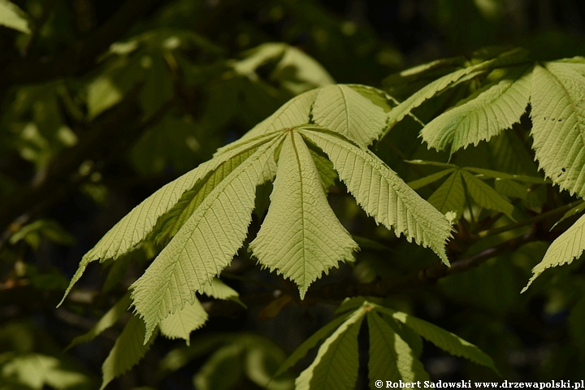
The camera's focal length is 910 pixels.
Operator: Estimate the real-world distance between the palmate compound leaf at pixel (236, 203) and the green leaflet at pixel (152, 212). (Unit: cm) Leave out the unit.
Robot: 4.9
